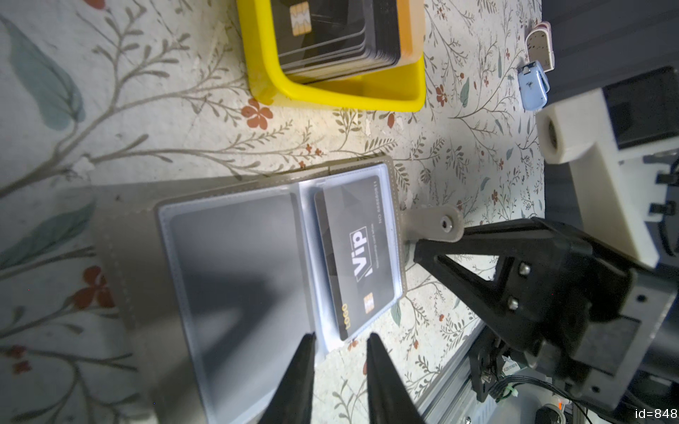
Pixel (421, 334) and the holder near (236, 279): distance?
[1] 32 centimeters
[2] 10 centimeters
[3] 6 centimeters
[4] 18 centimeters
4
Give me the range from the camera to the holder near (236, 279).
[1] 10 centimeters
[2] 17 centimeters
1
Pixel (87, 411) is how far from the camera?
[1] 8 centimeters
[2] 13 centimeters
1
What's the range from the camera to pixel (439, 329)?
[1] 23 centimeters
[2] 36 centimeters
1
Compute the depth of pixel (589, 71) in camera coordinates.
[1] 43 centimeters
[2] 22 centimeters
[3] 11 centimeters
1
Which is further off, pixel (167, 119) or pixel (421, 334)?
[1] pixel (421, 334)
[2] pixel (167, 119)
1
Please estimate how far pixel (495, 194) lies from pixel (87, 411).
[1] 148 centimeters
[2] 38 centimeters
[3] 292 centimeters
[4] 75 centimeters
2
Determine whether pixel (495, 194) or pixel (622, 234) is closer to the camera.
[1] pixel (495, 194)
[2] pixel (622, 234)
2
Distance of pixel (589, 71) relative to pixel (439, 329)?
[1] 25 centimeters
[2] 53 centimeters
2
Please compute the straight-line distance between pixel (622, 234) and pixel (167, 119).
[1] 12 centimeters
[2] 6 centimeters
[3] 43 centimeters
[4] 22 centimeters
4
